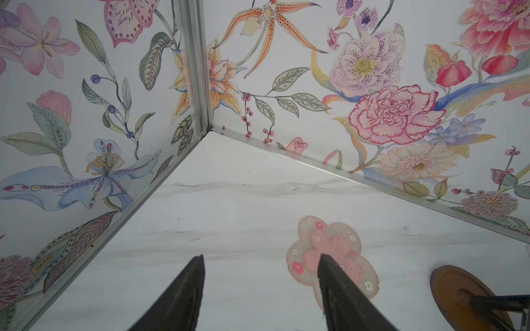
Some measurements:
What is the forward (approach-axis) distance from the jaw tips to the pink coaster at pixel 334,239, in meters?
Approx. 0.187 m

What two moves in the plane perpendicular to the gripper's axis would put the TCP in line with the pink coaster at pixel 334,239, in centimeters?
13.4 cm to the right, 19.2 cm down

